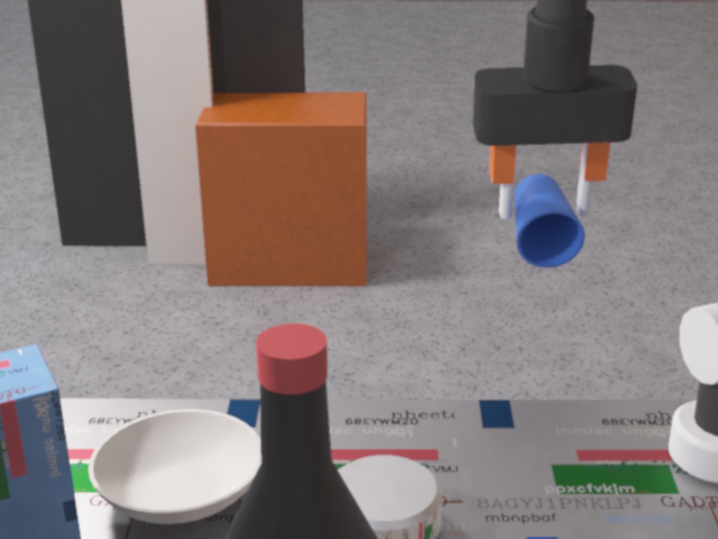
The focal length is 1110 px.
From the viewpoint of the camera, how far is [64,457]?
730 mm

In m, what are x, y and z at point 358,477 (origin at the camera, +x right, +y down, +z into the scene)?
(0.000, 0.153, 0.816)

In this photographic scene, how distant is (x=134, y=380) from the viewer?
2.171 metres

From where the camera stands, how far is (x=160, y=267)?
8.563 feet

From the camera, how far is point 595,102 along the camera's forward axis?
1012 mm

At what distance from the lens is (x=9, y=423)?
2.302 ft

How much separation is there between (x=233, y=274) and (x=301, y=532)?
2040mm

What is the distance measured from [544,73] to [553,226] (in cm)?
19.5

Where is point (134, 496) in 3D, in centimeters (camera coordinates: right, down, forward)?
(-17.1, 17.3, 84.9)

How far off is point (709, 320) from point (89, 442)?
505 millimetres

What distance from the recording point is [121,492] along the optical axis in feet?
2.778

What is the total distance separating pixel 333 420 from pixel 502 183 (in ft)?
0.977

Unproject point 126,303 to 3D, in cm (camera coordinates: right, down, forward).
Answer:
(-51.3, 7.5, 245.2)

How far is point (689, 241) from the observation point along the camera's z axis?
2.717 metres

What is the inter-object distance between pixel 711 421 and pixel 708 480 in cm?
4.6

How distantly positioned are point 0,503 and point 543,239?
612mm

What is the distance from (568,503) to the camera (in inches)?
33.14

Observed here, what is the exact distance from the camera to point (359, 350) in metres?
2.262
